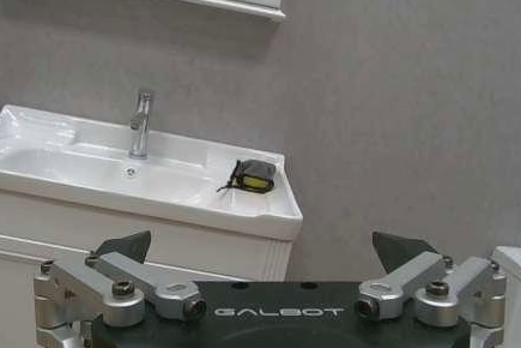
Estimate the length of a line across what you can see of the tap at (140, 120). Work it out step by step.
Real span ≈ 19.1 cm
Endpoints: (136, 159), (144, 89)
Span in pixels = sqrt((144 - 136)^2 + (159 - 89)^2) = 70 px
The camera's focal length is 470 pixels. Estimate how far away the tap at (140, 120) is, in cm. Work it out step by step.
Depth = focal length * real span / span in pixels = 470 * 19.1 / 70 = 128.2 cm
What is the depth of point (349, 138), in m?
1.347
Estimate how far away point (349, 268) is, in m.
1.408
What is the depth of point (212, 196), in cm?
116.5
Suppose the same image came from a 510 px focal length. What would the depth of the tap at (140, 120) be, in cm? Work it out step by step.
Depth = focal length * real span / span in pixels = 510 * 19.1 / 70 = 139.2 cm
